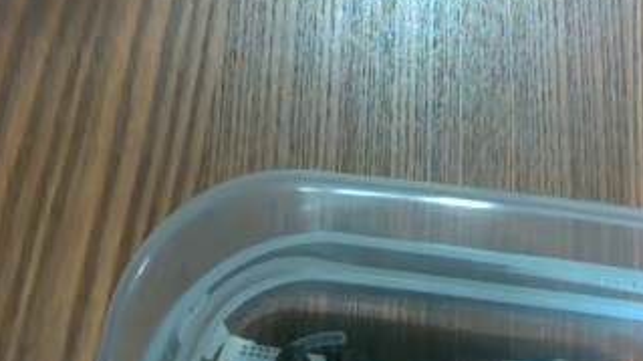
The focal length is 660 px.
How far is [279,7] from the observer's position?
0.182 metres

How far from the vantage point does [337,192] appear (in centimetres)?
17.4

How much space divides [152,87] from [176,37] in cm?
1.6

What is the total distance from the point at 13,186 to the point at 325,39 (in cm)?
9.0

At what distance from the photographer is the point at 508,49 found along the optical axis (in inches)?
7.41

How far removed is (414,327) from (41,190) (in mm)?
100

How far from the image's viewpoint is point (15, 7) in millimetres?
173

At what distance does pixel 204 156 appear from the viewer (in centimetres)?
17.2

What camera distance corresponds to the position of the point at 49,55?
172 millimetres

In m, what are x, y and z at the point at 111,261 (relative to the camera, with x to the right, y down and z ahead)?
(-0.052, 0.020, 0.165)

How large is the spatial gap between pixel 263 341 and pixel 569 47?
122mm

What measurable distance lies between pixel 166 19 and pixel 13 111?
46 mm

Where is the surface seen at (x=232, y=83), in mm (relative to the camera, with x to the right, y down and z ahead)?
(-24, -26, 176)

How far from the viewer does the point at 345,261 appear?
0.556 feet

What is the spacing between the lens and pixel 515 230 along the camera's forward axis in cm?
17.7

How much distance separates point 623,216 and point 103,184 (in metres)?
0.142

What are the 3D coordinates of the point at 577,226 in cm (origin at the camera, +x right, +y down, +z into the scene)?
(7.1, 1.3, 18.0)

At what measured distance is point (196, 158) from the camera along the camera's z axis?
172 mm
